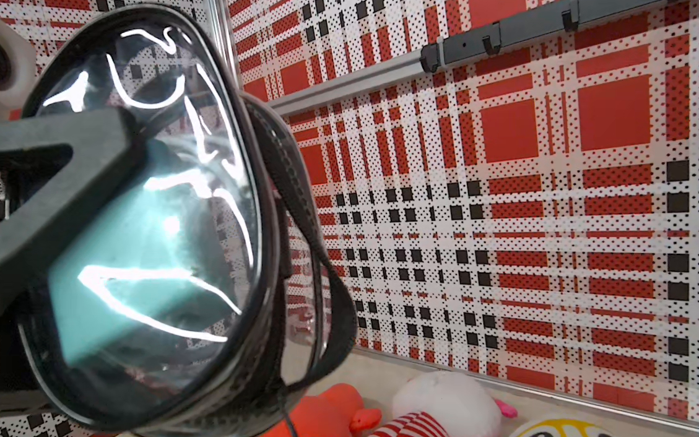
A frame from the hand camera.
Looking through the camera, the surface at <298, 103> is about 761 millimeters away.
Checking the surface at <311, 127> against the surface at <348, 80>, the farther from the camera turns out to be the surface at <311, 127>.
The surface at <329, 140> lies at roughly 772 millimeters from the camera.
Looking at the surface at <247, 251> and the surface at <577, 100>, what sits nearer the lens is the surface at <247, 251>.
The depth of the surface at <371, 2> is 662 millimeters.
The segment joining the surface at <371, 2> and the surface at <311, 127> has a length of 219 millimeters.
